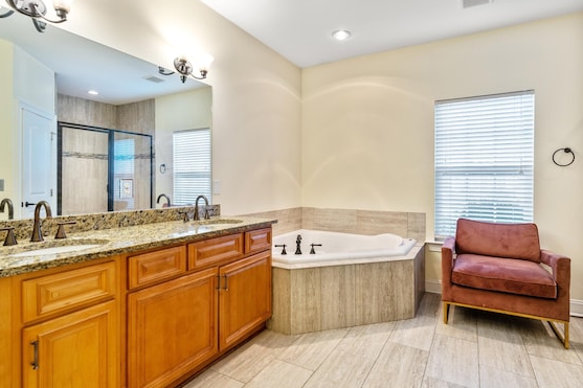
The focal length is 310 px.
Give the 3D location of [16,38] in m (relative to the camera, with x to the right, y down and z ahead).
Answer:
(-1.39, -0.79, 1.61)

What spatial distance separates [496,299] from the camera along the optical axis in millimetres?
2337

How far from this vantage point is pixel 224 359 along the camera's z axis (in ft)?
6.99

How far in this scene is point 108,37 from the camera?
78.2 inches

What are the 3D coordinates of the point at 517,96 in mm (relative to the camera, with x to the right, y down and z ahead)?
(2138, -921, 2816)

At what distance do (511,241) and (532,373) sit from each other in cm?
113

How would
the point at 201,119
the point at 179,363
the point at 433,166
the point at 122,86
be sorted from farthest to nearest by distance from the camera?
the point at 433,166 > the point at 201,119 > the point at 122,86 > the point at 179,363

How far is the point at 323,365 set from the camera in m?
2.04

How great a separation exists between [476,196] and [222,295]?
2602mm

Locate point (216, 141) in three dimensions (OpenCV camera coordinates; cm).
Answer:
(-66, -46, 274)

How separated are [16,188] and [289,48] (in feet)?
8.93

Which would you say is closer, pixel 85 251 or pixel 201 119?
pixel 85 251

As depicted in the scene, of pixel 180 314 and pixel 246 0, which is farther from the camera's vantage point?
pixel 246 0

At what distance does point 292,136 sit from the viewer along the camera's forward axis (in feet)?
12.5

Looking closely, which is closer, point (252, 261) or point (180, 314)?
point (180, 314)

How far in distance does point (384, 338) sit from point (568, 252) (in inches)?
74.3

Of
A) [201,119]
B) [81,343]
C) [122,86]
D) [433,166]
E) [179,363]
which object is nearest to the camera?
[81,343]

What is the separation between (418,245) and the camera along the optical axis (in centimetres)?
312

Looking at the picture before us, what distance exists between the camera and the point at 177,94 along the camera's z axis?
2.47m

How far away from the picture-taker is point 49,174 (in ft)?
5.85

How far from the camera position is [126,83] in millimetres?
2155

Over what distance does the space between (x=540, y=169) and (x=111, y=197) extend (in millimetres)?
3525

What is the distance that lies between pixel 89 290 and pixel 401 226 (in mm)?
2892
